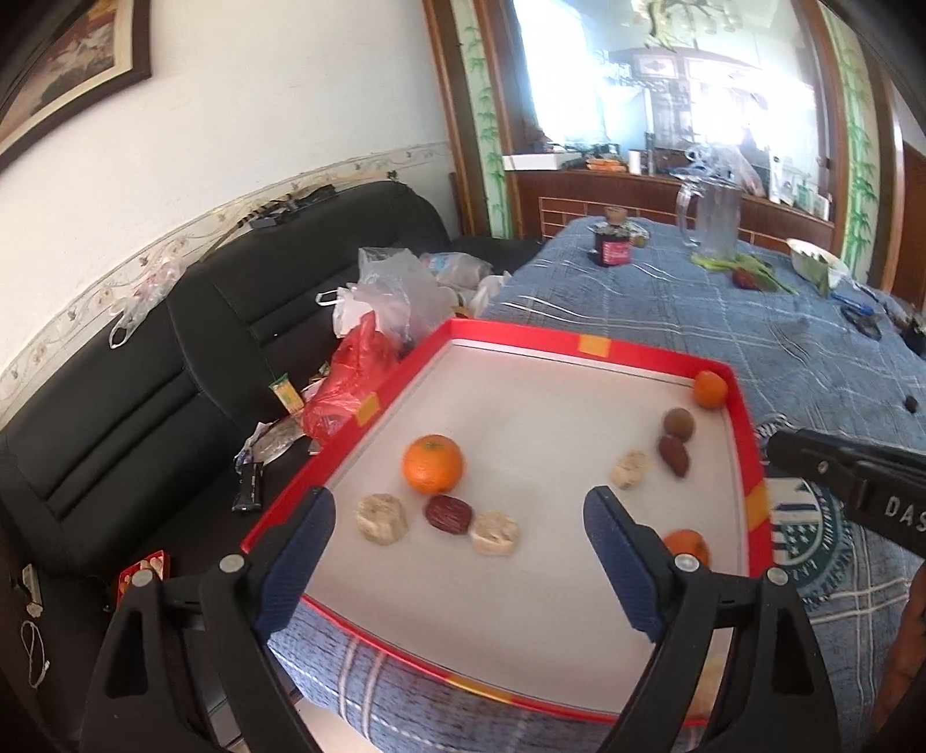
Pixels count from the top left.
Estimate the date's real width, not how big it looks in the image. It measures about 2.5 cm.
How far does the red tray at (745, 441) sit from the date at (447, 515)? I'd say 19.7 cm.
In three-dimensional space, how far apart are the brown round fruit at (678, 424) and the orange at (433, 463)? About 15.8 cm.
